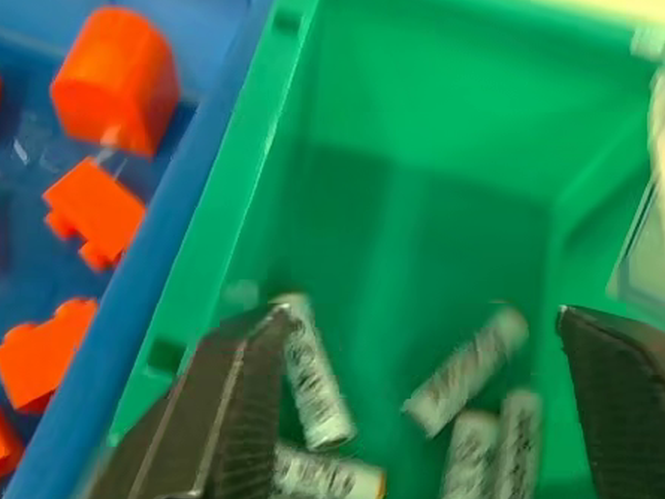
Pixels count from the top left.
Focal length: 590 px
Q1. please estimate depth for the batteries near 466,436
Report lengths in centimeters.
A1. 17.6 centimeters

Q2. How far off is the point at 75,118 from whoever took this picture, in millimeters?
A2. 204 millimeters

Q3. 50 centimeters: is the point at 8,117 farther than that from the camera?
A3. no

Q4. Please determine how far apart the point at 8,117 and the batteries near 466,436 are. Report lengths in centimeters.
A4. 19.3 centimeters

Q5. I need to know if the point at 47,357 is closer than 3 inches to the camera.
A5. no

